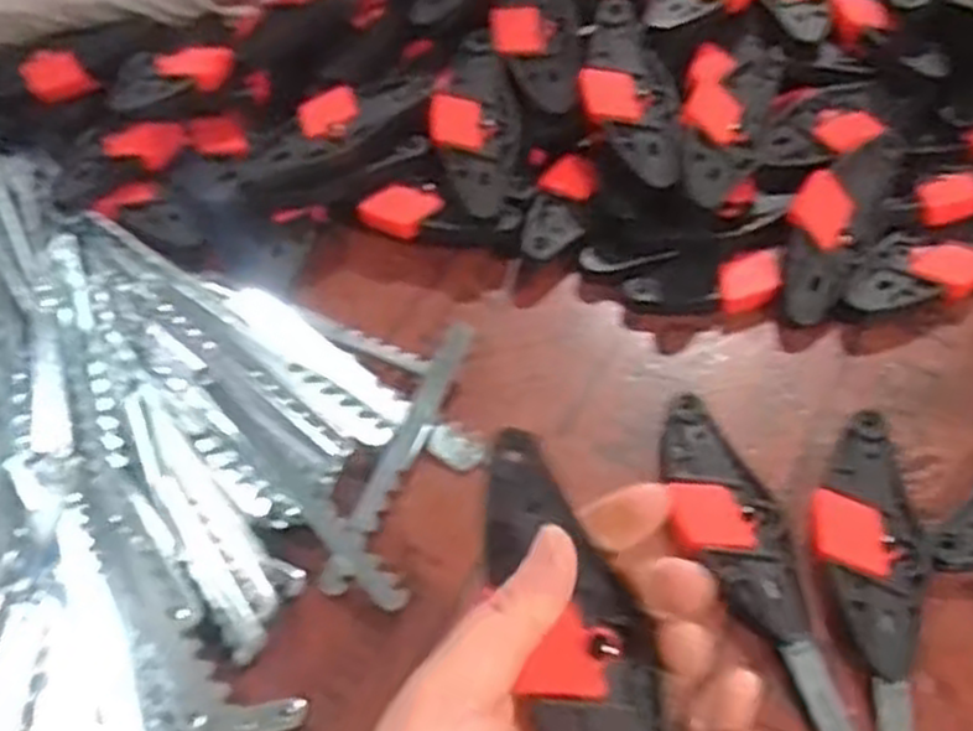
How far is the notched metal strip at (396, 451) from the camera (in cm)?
45.8
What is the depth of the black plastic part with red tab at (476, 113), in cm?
55.5
